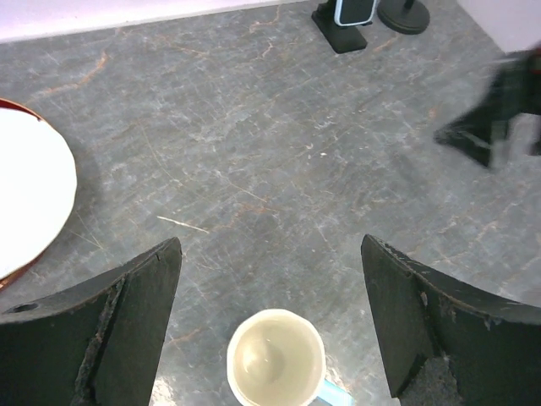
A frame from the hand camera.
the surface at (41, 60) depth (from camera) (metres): 0.51
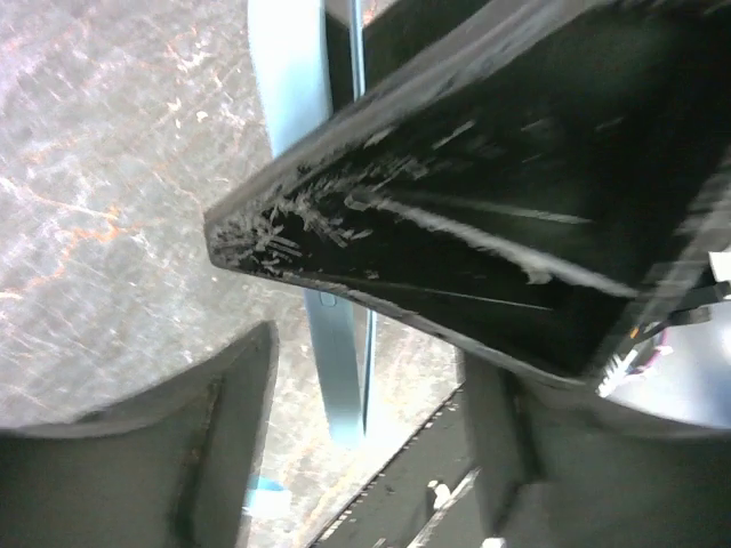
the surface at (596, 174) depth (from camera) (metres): 0.06
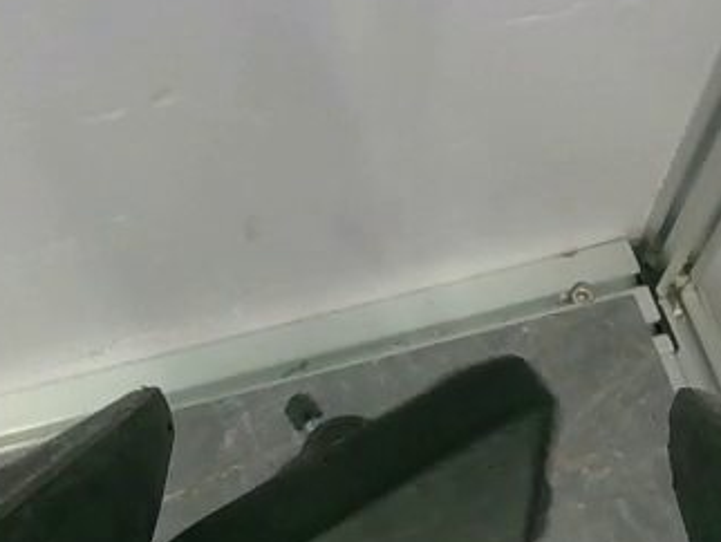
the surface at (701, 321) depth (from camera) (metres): 0.44
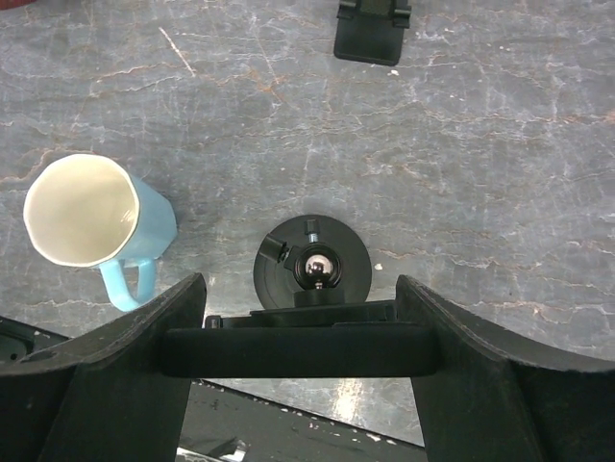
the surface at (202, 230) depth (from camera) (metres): 0.37
